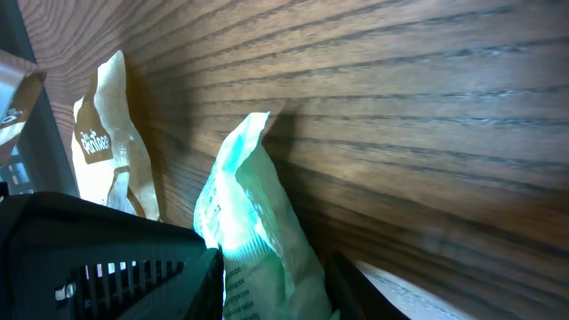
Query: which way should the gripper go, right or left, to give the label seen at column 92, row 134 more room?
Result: right
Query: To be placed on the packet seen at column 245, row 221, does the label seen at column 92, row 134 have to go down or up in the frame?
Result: down
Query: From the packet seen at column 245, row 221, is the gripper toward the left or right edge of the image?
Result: right
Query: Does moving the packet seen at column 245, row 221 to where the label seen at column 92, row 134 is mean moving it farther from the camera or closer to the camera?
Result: farther
